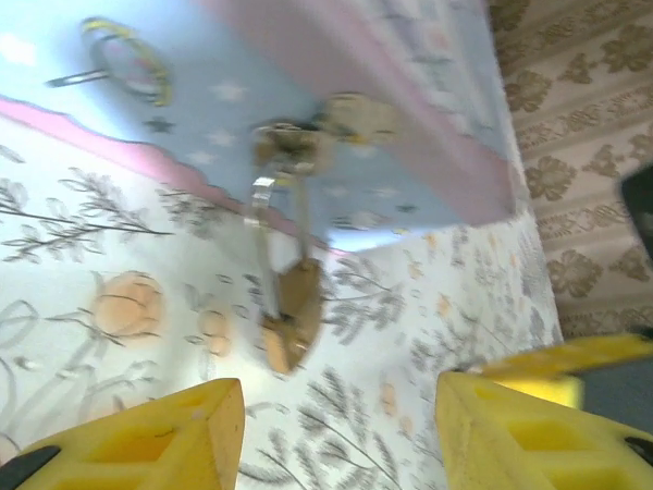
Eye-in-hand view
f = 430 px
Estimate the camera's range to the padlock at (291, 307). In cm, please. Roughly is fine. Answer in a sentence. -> The range from the camera to the padlock at (291, 307) is 13 cm.
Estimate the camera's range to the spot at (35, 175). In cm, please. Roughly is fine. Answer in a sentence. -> The range from the camera to the spot at (35, 175) is 10 cm.
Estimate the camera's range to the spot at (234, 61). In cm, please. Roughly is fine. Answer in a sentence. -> The range from the camera to the spot at (234, 61) is 8 cm.
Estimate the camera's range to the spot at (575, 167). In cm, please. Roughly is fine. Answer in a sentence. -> The range from the camera to the spot at (575, 167) is 59 cm.
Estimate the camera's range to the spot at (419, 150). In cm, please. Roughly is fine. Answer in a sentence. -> The range from the camera to the spot at (419, 150) is 11 cm.
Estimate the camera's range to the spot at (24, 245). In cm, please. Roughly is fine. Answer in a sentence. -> The range from the camera to the spot at (24, 245) is 9 cm.
